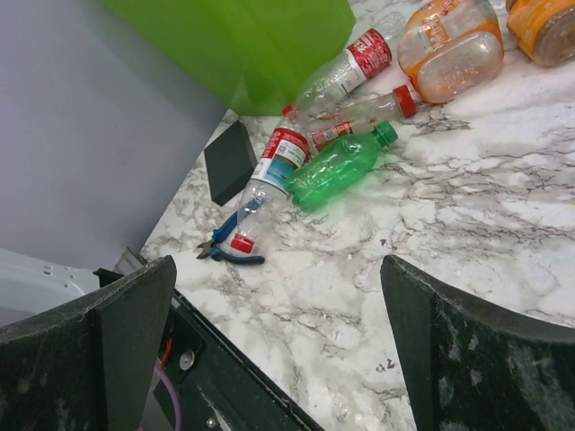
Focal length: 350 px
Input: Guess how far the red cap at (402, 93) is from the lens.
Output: 45.3cm
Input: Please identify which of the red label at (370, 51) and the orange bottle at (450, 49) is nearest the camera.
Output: the orange bottle
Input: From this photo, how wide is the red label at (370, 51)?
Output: 4.9cm
